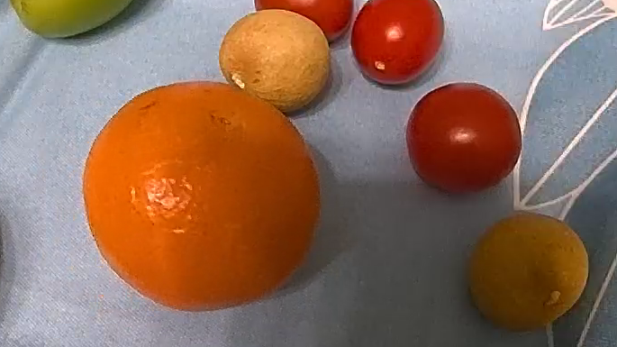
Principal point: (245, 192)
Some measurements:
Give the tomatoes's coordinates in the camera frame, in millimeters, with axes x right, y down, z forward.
(39, -44, 135)

